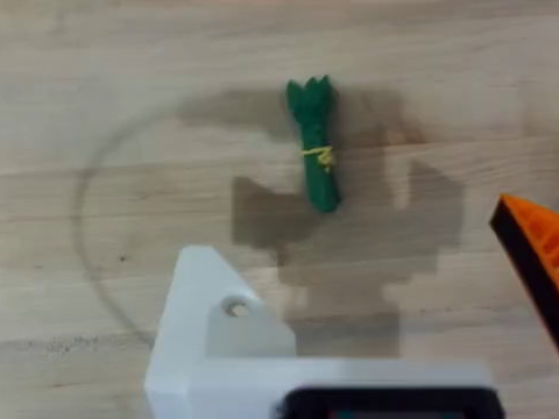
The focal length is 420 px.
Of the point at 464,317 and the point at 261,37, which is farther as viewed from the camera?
the point at 464,317

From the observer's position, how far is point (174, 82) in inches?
12.71

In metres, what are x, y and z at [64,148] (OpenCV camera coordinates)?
(-0.165, -0.047, 0.331)

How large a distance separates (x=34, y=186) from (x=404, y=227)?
0.293m

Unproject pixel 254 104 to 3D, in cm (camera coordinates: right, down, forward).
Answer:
(-1.9, -8.0, 32.5)

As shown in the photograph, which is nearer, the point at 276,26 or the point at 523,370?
the point at 276,26

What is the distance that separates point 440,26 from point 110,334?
0.362 meters

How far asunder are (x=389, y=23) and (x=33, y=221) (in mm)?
316

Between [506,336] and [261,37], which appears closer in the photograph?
[261,37]

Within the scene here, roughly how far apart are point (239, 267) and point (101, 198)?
120mm

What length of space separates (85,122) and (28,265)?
12.3 centimetres

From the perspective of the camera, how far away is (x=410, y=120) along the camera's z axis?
331 mm

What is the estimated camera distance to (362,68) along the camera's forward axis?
1.061 feet

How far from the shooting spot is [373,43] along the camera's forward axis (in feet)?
1.056

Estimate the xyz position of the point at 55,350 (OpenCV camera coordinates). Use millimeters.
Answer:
(-183, 115, 350)

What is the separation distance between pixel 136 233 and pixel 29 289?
0.321 ft

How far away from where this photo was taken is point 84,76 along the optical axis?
324mm

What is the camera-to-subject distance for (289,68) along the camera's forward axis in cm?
32.2

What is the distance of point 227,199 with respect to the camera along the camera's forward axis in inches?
13.24

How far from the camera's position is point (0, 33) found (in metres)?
0.324

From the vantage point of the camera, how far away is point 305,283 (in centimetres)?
34.5
